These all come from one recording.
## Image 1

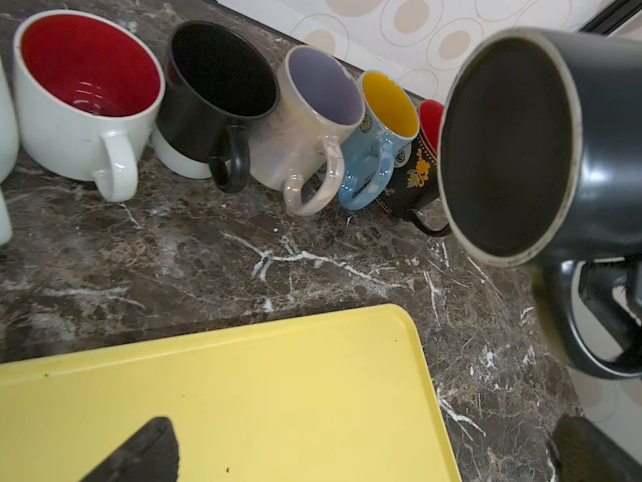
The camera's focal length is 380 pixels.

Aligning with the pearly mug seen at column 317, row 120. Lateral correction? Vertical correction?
Left 1.5in, up 0.6in
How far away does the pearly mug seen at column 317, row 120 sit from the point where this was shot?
Approx. 12.9in
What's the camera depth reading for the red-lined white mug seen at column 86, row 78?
Approx. 11.8in
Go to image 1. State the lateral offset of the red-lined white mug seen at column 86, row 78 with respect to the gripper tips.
Left 8.6in
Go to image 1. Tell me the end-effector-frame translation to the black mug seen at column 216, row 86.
Left 5.3in, up 1.5in, forward 12.1in
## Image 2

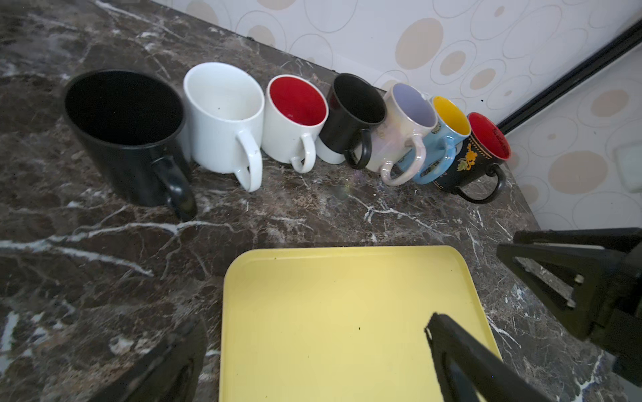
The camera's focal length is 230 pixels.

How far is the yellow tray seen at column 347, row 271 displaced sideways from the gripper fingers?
Right 1.6in
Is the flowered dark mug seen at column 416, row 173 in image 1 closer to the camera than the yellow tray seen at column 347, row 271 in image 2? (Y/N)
N
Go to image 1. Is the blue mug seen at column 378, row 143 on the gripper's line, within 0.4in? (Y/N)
N
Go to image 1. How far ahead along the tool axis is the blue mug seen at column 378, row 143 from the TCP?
Approx. 12.8in
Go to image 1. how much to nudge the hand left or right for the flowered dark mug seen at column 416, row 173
Right 2.6in
